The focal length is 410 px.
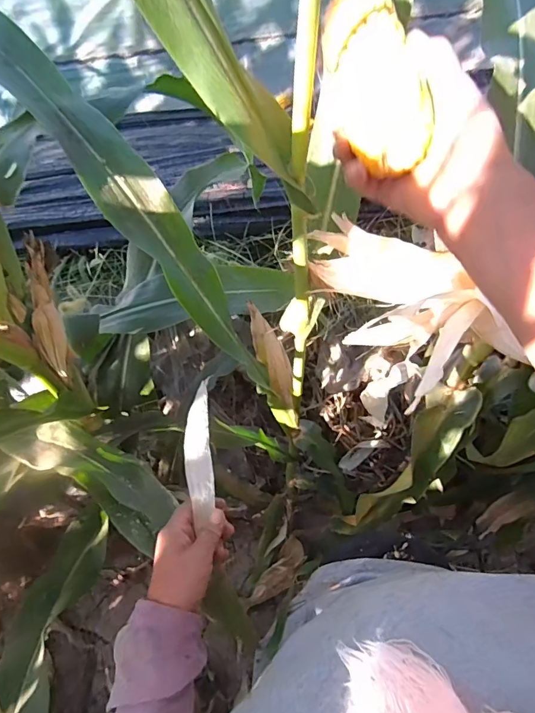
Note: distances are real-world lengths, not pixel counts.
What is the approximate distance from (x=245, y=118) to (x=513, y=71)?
1.457ft

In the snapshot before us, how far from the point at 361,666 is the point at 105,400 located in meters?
0.559

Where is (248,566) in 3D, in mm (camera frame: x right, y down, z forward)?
(-61, 678, 1296)

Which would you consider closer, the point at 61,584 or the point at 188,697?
the point at 188,697

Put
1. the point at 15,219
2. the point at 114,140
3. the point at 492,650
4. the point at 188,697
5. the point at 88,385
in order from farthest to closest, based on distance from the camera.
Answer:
1. the point at 15,219
2. the point at 88,385
3. the point at 114,140
4. the point at 188,697
5. the point at 492,650

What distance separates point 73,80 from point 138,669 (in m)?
2.242

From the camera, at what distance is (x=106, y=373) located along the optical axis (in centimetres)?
67.4

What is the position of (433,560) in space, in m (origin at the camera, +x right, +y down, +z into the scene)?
(0.202, 0.249, 0.488)

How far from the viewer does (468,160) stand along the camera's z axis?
0.839 ft

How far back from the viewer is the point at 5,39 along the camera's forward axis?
479 mm

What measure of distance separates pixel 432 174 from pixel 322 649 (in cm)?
32.4

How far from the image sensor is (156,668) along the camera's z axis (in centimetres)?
32.3

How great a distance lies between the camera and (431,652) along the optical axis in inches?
8.72

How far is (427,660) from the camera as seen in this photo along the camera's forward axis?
0.707 feet

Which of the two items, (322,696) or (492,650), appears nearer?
(492,650)

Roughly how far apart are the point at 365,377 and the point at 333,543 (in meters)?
0.576

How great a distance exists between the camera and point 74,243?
104.7cm

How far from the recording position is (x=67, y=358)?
49.6cm

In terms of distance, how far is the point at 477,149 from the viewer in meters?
0.251

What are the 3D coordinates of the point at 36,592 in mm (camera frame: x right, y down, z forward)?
(-304, 312, 533)

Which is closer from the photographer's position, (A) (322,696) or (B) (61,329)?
(A) (322,696)

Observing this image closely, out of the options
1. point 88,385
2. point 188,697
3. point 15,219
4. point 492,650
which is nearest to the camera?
point 492,650

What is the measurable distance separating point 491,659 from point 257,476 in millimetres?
1078
